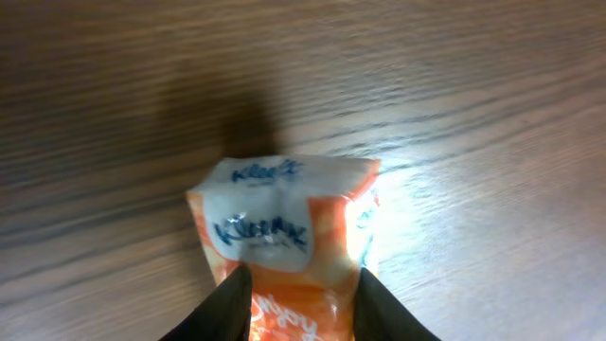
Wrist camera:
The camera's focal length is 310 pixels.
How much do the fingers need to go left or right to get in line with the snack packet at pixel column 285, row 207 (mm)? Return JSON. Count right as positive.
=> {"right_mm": -3}
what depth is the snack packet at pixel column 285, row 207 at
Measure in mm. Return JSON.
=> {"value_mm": 78}
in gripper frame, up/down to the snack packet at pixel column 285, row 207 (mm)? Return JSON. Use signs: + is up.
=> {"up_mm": 30}
